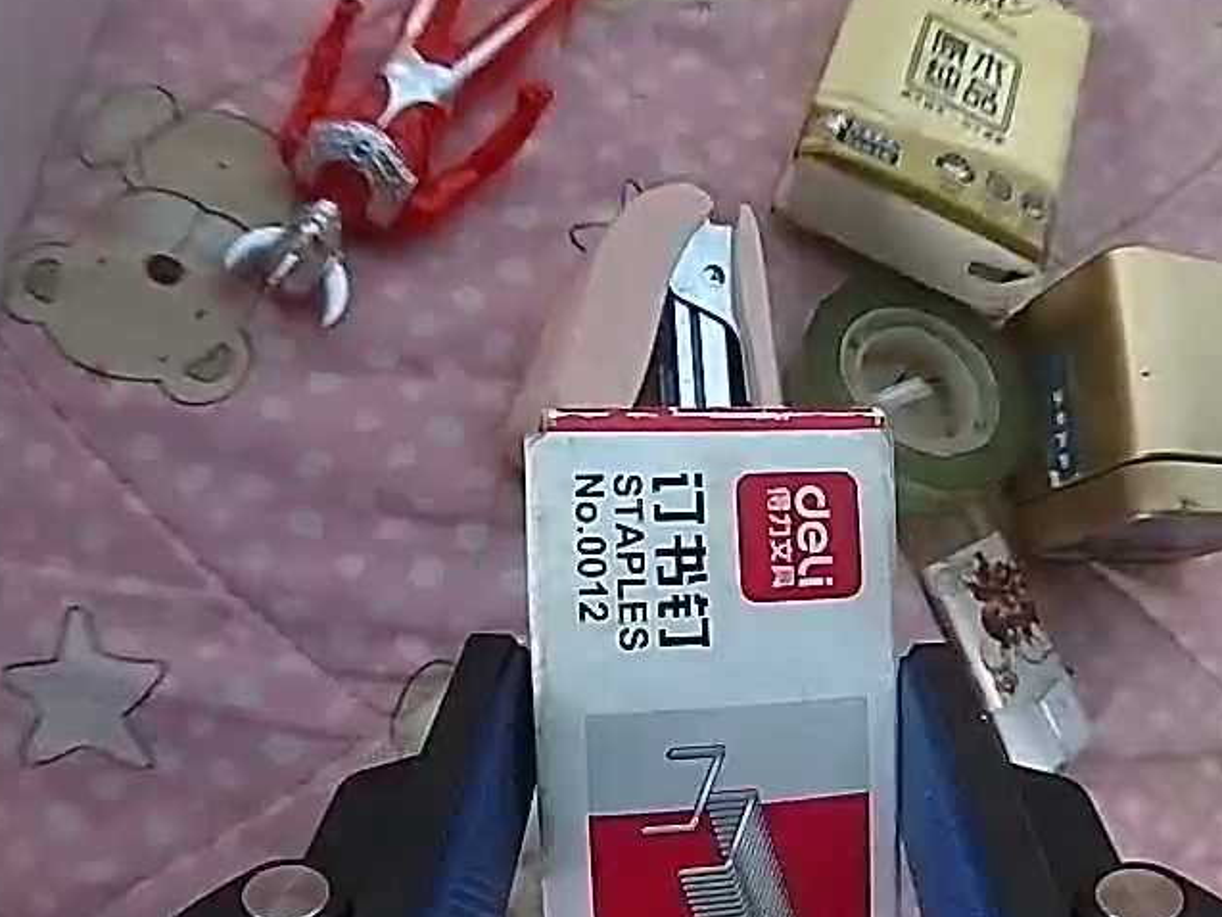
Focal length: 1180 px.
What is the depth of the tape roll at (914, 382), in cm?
23.1
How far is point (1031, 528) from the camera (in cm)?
22.6
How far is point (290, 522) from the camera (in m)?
0.194
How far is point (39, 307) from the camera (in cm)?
19.1
